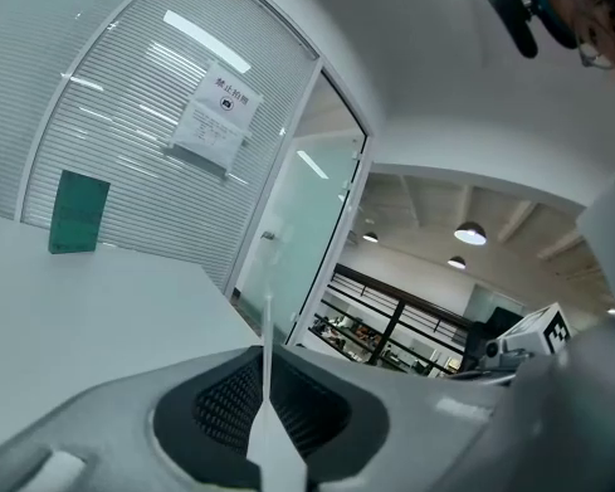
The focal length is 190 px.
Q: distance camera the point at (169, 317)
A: 35.4 cm
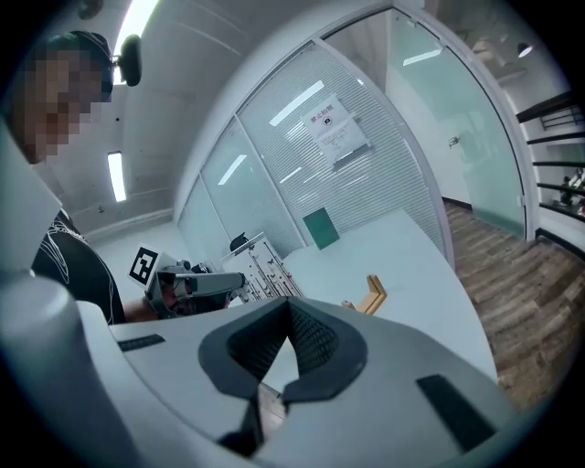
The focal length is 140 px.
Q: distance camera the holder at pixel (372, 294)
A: 28.7 cm
